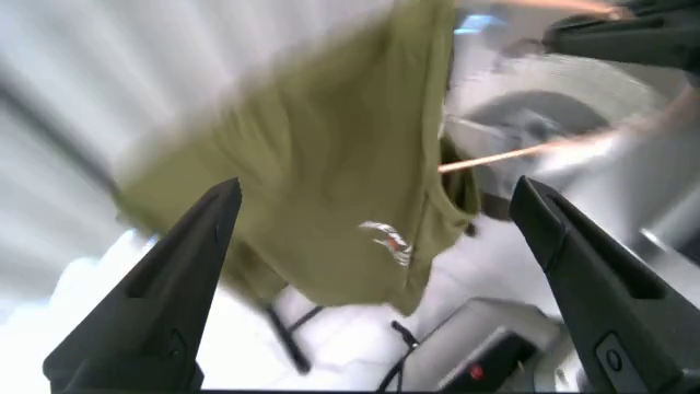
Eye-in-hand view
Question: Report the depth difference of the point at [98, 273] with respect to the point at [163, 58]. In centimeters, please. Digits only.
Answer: 31.9

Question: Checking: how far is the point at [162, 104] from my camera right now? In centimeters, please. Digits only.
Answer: 113.5

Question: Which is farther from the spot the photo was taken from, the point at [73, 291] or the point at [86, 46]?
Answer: point at [73, 291]

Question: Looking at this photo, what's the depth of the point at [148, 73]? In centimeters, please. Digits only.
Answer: 105.2

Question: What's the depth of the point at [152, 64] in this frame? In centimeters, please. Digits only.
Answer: 105.1

